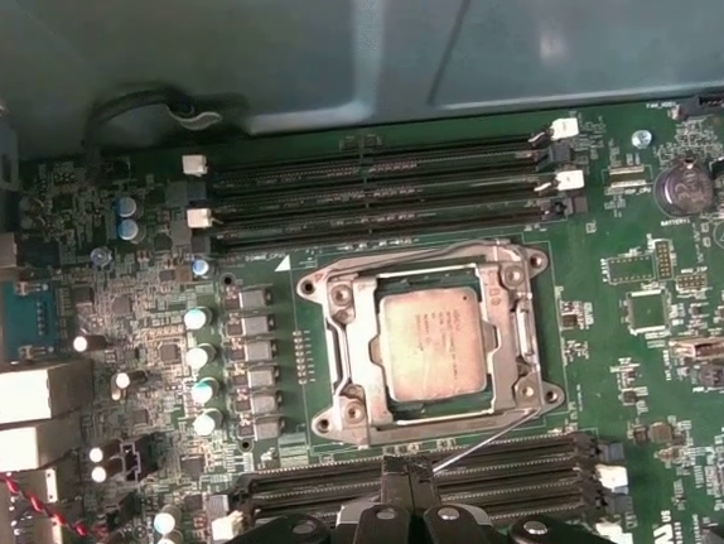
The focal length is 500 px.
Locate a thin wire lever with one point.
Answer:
(503,428)

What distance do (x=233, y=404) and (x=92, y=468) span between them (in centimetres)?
6.1

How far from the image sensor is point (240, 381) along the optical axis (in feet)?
0.66

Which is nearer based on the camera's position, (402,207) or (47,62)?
(47,62)

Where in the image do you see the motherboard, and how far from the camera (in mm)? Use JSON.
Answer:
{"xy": [680, 348], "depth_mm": 198}

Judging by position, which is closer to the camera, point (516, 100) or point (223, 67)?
point (223, 67)

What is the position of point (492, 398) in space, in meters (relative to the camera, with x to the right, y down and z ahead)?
(0.052, 0.050, 0.195)

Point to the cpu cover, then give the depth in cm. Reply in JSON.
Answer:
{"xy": [347, 348], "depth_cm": 19.7}

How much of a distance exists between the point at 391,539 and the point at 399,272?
0.389 feet

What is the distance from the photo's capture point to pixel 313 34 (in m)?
0.14

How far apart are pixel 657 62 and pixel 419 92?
87 millimetres

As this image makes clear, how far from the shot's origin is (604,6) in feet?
0.44

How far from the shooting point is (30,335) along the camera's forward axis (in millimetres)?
195

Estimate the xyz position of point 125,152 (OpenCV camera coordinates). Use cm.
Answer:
(-9.6, -4.9, 20.6)

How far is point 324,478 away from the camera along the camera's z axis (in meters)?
0.20

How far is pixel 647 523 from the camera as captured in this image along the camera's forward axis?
7.83 inches

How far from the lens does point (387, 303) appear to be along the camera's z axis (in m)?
0.20

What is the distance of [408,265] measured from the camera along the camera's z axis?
20.2 cm

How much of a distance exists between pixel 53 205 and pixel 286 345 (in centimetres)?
11.0
